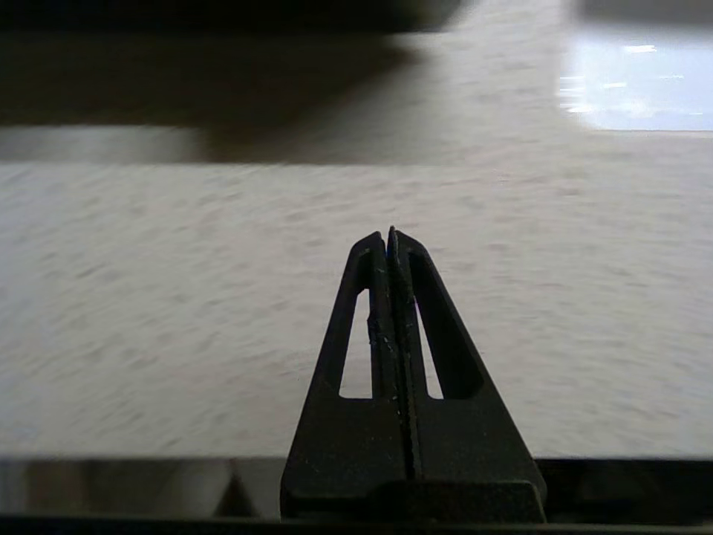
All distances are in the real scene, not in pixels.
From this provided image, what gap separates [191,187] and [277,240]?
36mm

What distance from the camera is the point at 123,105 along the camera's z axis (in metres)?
0.171

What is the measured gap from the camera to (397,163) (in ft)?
0.578

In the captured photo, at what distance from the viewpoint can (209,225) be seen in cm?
17.8

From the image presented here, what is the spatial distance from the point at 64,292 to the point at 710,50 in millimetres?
252

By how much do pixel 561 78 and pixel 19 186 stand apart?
20.0 cm

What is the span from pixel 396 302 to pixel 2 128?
16.1 cm

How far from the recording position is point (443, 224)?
18.0cm

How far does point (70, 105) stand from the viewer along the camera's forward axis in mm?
170

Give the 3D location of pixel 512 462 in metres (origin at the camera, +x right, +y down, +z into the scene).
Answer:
(0.023, 0.029, 0.072)

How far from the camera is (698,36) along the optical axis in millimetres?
171

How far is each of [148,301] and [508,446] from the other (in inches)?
5.91

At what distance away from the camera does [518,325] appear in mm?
187

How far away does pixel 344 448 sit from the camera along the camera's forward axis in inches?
2.89

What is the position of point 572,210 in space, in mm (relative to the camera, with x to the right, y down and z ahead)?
(79, -21, 180)

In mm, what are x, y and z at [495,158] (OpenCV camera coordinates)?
(50, -39, 177)

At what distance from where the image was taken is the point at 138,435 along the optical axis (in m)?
0.191

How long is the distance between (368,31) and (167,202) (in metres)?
0.094
